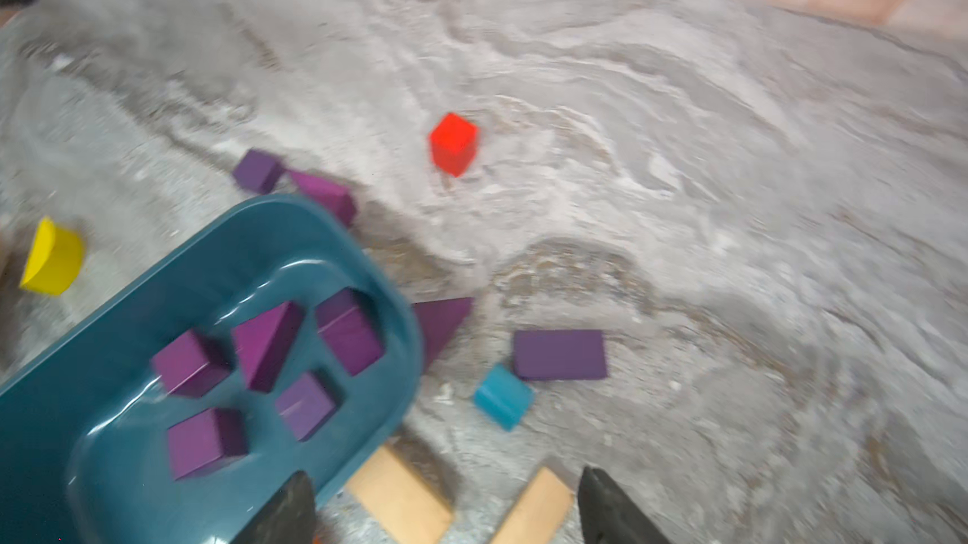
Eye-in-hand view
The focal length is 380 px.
If the gripper swept sideways toward the purple brick at (554, 355), which of its sides, left or right, would the gripper reach last, as seen from the camera? Format: JSON
Answer:
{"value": "right"}
In the camera's view, would moving the gripper a little to the right bring it sideways nearer to the purple cube at (208, 442)? Format: JSON
Answer:
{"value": "no"}
Someone told to hand over the left one of the purple cube at (208, 442) and the purple brick at (554, 355), as seen in this photo, gives the purple cube at (208, 442). Was that wrong? Format: JSON
Answer:
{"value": "no"}
